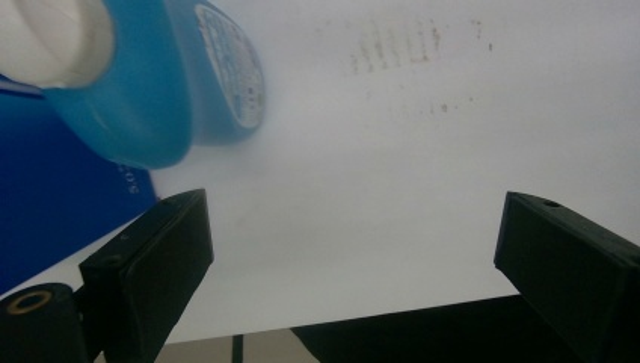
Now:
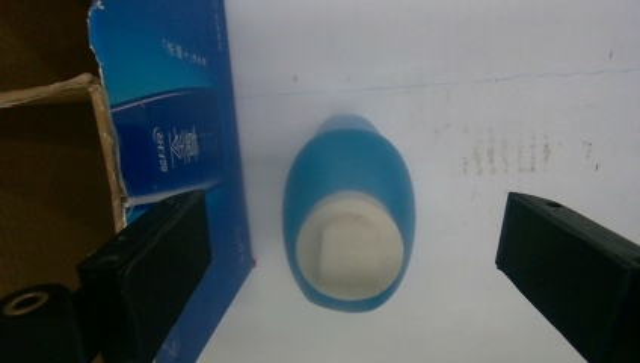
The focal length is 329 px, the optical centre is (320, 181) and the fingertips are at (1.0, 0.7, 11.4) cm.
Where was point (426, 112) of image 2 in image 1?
[304, 12]
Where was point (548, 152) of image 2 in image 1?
[437, 36]
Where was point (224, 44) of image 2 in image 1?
out of view
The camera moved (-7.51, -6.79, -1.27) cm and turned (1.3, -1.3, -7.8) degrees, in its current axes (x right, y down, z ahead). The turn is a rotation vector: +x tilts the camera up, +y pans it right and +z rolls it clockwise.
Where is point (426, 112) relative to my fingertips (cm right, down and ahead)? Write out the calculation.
Match in image 1: (304, 12)
Lens distortion: small
Without the rotation = (304, 12) rotated by (-1.3, 1.3, 7.8) degrees = (334, 21)
Disparity in x = 334 - 426 = -92 px
Pixels from centre = 334 - 320 = 14 px
Depth = (focal length * move right - pixels from centre * move ahead) / disparity = (329 * (-7.51) - 14 * (-1.27)) / (-92) = (-2470.79 - (-17.78)) / (-92) = -2453.01 / (-92) = 26.7 cm
Right of the camera = (x - centre x) * depth / focal length = (426 - 320) * 26.7 / 329 = 8.6 cm
Down from the camera = (y - centre y) * depth / focal length = (112 - 181) * 26.7 / 329 = -5.6 cm
Offset = (right, down, depth) - fingertips = (8.6, -5.6, 26.7) - (1.0, 0.7, 11.4) = (7.6, -6.3, 15.3) cm
Between the fingers? no
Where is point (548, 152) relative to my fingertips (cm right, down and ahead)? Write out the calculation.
Match in image 1: (437, 36)
Lens distortion: small
Without the rotation = (437, 36) rotated by (-1.3, 1.3, 7.8) degrees = (463, 61)
Disparity in y = 61 - 152 = -91 px
Pixels from centre = 61 - 181 = -120 px
Depth = (focal length * move down - pixels from centre * move ahead) / disparity = (329 * (-6.79) - (-120) * (-1.27)) / (-91) = (-2233.91 - 152.4) / (-91) = -2386.31 / (-91) = 26.2 cm
Right of the camera ~ 18.4 cm
Down from the camera ~ -2.4 cm
Offset = (right, down, depth) - fingertips = (18.4, -2.4, 26.2) - (1.0, 0.7, 11.4) = (17.4, -3.1, 14.8) cm
Between the fingers? no
